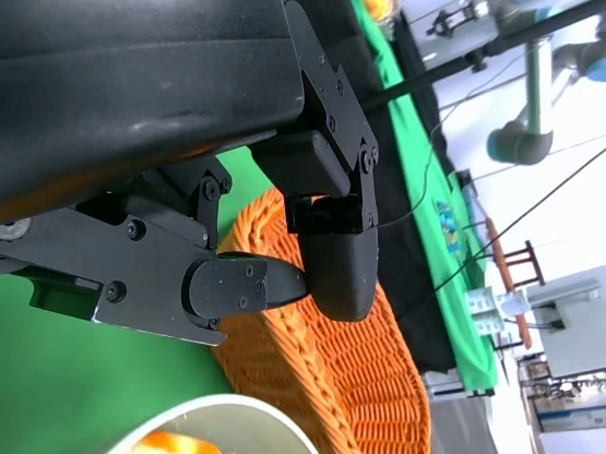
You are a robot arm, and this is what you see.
please estimate depth for the spot at pixel (437, 59)
[cm] No need to be exact. Just the number.
149
please estimate depth for the spot at pixel (546, 130)
[cm] No need to be exact. Just the number.
129
please estimate depth for the spot at pixel (587, 22)
[cm] No need to be exact. Just the number.
140
